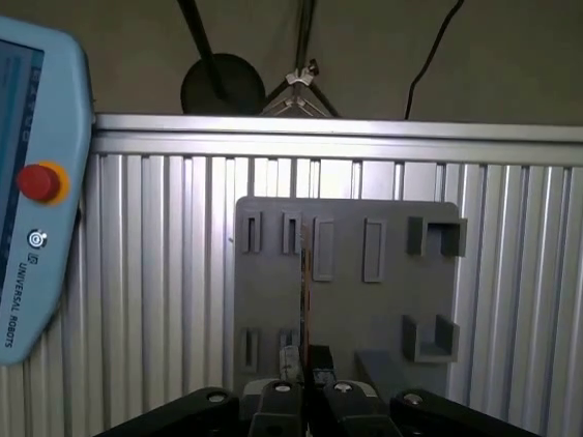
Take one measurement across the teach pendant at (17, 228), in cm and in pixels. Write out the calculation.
Real size: about 29.2 cm
Edges: (17, 21), (17, 362)
Size in the image = 362 - 21 = 341 px
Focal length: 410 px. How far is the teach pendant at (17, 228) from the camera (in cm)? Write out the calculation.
Distance from the camera = focal length * real size / size in the image = 410 * 29.2 / 341 = 35.1 cm
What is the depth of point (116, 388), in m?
0.40
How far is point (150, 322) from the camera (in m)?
0.40
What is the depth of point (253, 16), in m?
1.14
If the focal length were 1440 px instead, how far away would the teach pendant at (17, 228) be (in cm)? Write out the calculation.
Distance from the camera = focal length * real size / size in the image = 1440 * 29.2 / 341 = 123.3 cm
